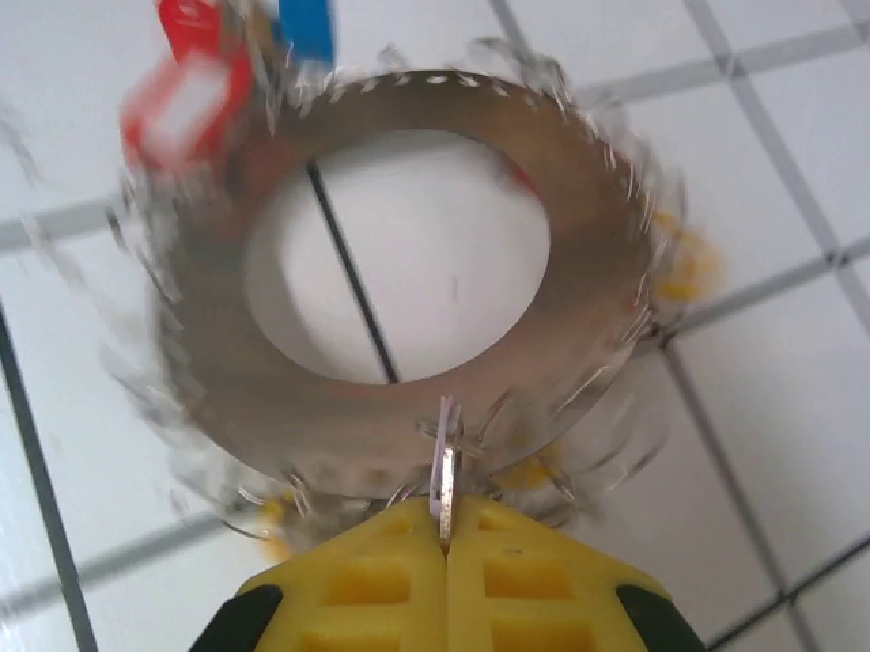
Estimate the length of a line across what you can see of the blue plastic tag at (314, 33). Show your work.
True size ≈ 1.9 cm
Endpoints: (282, 33), (335, 33)
Size in the image = 335 − 282 = 53 px
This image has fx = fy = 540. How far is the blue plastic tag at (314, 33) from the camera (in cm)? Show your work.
Depth = focal length × true size ÷ size in the image = 540 × 1.9 ÷ 53 = 19.4 cm
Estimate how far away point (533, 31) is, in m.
0.224
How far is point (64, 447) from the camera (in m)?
0.147
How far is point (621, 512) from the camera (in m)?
0.179
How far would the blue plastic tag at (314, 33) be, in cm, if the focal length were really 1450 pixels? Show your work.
Depth = focal length × true size ÷ size in the image = 1450 × 1.9 ÷ 53 = 52.0 cm
